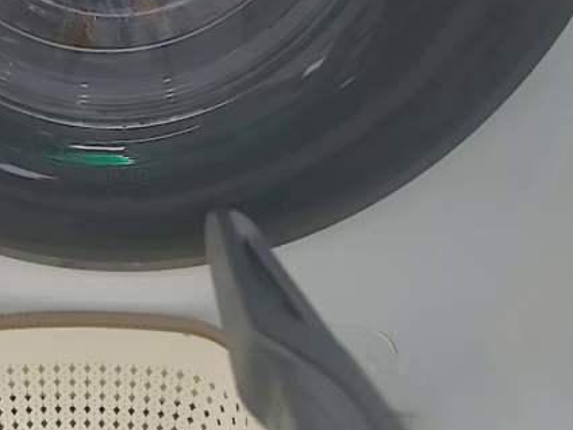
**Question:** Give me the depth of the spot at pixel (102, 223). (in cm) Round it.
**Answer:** 38 cm

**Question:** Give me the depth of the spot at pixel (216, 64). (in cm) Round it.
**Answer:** 40 cm

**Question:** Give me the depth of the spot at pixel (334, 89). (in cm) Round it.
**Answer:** 38 cm

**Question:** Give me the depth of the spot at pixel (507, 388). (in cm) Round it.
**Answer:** 82 cm

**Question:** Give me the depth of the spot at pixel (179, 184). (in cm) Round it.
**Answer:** 39 cm

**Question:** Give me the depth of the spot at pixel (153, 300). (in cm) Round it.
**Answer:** 49 cm

